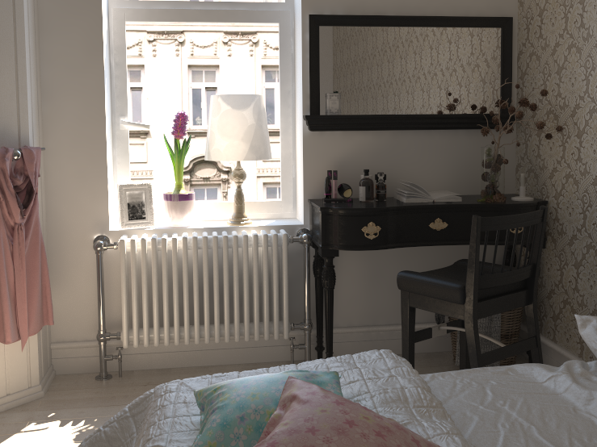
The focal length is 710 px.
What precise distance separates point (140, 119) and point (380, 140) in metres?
1.24

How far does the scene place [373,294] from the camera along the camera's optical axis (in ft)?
12.1

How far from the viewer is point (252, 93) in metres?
3.72

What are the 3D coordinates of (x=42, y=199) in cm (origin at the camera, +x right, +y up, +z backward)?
(-119, 11, -333)

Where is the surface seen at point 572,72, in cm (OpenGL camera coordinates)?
(121, 67, -311)

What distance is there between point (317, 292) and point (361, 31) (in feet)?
4.34

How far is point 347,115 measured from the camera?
137 inches

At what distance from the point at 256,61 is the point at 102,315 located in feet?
4.90

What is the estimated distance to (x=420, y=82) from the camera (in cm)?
357

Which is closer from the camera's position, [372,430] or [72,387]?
[372,430]

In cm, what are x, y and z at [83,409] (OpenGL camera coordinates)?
(-91, -79, -309)

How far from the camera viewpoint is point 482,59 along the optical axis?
360 cm

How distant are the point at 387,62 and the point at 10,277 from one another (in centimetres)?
202

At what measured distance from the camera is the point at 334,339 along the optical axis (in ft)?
12.1

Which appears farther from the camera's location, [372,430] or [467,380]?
[467,380]

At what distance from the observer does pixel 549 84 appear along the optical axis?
3313 mm

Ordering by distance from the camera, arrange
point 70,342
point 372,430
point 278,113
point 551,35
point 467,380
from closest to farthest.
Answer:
point 372,430 → point 467,380 → point 551,35 → point 70,342 → point 278,113

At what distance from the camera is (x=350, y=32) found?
3.49m

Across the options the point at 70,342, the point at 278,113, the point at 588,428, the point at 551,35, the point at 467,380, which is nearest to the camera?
the point at 588,428

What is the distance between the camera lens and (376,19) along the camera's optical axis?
11.4ft

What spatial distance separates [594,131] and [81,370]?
2.61m

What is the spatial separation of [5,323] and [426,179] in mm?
2085
